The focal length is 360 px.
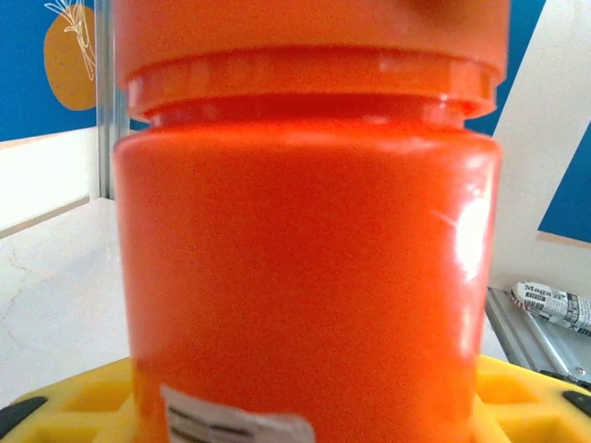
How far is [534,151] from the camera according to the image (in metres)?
0.56

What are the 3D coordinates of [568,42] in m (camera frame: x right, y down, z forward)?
(0.381, -0.249, 0.503)

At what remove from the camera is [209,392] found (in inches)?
2.01

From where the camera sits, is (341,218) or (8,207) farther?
(8,207)

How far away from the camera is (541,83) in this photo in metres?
0.53

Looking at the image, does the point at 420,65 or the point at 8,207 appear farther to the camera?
the point at 8,207

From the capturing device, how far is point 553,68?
51.8 cm

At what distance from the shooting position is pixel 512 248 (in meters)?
0.62

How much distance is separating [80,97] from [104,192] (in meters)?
0.18

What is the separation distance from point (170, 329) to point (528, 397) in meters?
0.06

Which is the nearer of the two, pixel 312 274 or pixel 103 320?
pixel 312 274

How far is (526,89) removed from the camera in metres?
0.53

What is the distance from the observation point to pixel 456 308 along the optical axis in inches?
2.00

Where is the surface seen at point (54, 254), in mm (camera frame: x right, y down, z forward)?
(-330, 46, 490)

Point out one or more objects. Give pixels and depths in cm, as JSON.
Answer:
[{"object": "orange bottle", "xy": [305, 277], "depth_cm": 4.7}]

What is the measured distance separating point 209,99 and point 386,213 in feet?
0.09

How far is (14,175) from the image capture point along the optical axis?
1.697ft
